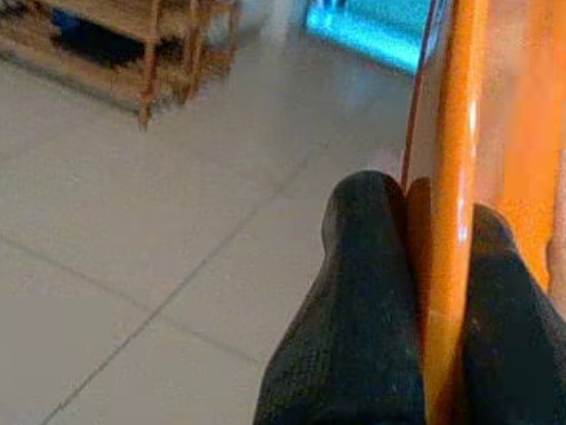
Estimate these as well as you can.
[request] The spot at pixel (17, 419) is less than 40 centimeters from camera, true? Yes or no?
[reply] No
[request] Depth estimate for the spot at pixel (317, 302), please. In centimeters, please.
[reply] Depth: 6.7 centimeters.
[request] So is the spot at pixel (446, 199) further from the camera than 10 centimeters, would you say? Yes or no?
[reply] No
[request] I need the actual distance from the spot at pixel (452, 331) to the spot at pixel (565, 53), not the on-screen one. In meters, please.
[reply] Close to 0.168 meters.
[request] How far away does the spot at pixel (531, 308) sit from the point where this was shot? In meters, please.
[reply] It's about 0.063 meters away.
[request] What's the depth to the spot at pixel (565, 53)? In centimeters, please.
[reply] Somewhere near 19.6 centimeters.
